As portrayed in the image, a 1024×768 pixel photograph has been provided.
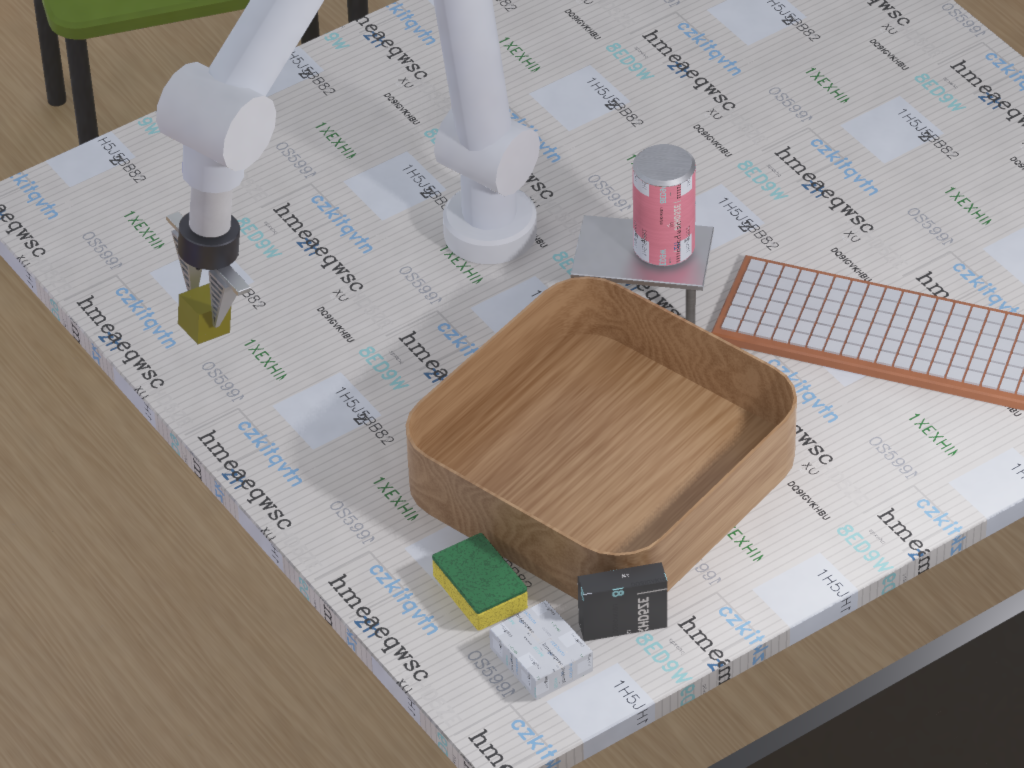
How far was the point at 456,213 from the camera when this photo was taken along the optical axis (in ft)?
14.409

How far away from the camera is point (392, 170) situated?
4.497 meters

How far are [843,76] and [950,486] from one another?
65.2 cm

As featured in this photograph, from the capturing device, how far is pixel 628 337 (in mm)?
4273

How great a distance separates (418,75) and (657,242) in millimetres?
497

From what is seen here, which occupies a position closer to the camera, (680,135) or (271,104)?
(271,104)

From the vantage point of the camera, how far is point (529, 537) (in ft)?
13.199

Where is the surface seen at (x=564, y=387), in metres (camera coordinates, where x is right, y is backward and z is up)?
(0.055, -4.243, -0.004)

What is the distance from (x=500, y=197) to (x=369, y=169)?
21.8 cm

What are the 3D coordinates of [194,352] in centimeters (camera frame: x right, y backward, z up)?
(-34.0, -429.8, 3.4)

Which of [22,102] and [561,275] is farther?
[22,102]

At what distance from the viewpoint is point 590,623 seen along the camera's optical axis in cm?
397.5

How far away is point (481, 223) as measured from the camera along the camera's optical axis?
436.7cm

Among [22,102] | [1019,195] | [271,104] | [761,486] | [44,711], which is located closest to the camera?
[271,104]

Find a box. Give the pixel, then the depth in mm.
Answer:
(541, 650), 3946 mm

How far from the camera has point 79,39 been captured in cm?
527.2

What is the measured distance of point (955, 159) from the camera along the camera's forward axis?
448.6 cm

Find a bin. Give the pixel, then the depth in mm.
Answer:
[601, 437], 4189 mm

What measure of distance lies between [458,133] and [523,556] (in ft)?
1.659
